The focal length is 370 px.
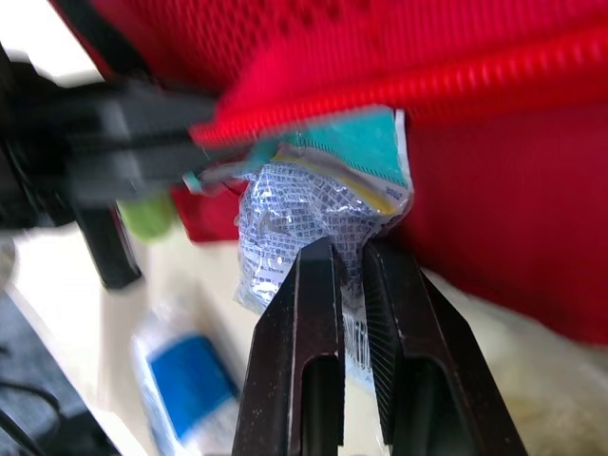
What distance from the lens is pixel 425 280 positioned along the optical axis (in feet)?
0.232

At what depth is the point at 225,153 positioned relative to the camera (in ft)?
0.321

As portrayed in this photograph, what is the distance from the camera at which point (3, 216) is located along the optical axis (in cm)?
10.0

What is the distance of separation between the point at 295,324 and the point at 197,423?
111mm

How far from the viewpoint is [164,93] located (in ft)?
0.282

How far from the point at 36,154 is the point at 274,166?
0.062m

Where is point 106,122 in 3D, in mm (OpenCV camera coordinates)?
(-47, -25, 86)

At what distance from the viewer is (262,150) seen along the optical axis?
3.97 inches

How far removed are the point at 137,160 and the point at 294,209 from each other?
0.130 feet

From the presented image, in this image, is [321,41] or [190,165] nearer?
[321,41]

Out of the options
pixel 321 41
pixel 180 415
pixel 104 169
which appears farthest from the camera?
pixel 180 415

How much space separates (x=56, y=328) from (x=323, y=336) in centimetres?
30.4

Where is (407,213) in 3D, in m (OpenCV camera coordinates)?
(0.023, -0.004, 0.085)

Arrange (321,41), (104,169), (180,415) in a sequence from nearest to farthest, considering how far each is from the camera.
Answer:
1. (321,41)
2. (104,169)
3. (180,415)

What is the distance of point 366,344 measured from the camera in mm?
95

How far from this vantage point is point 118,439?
238mm

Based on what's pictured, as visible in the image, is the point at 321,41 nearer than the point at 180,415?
Yes

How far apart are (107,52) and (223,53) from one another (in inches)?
1.66

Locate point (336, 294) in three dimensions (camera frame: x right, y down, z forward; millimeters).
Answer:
(6, 12, 69)

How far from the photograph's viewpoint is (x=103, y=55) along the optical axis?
108 mm

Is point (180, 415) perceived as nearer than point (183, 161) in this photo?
No

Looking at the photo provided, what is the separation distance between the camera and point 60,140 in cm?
9.4
